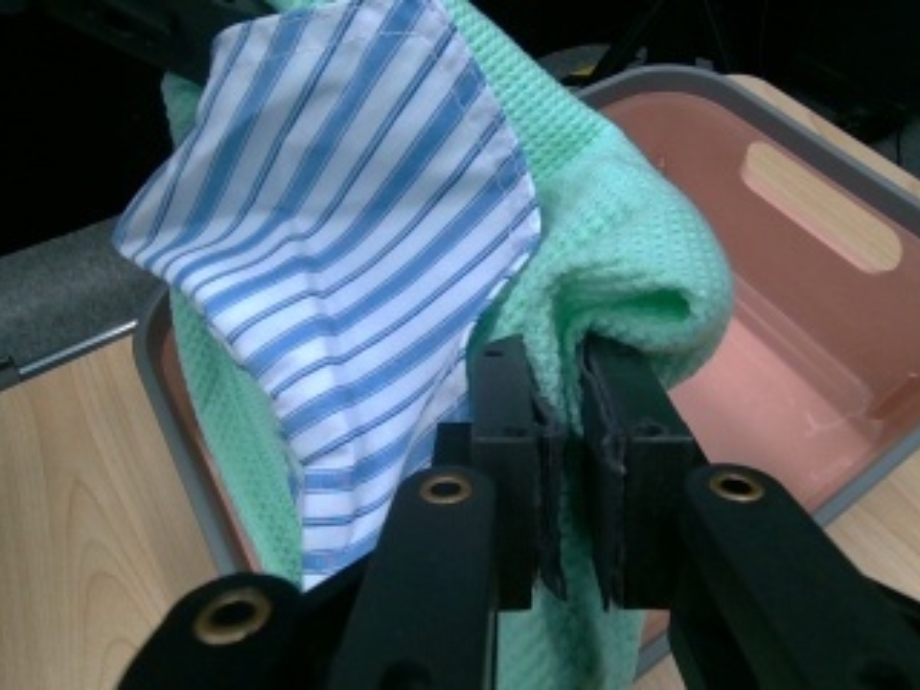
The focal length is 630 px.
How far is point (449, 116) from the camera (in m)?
0.114
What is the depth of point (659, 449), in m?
0.073
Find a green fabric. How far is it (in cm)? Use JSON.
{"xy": [622, 277], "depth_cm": 9.4}
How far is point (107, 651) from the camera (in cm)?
23.5
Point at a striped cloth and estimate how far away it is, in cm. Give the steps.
Location: (332, 217)
Edges: (216, 337), (525, 165)
Span in pixels = √((525 - 216)² + (337 - 165)²) = 354 px
Real span ≈ 6.6 cm
Distance from the camera = focal length · real span / span in pixels = 630 · 6.6 / 354 = 11.7 cm
